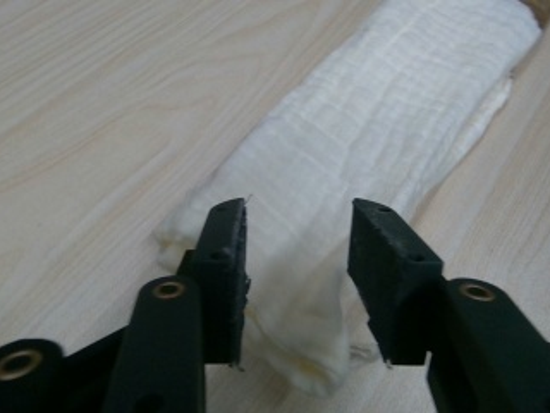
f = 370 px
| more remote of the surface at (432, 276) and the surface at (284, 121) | the surface at (284, 121) |
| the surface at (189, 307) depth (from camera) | 6.4 centimeters |
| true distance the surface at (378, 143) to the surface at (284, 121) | 4.5 centimeters |
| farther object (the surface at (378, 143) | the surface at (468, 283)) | the surface at (378, 143) |
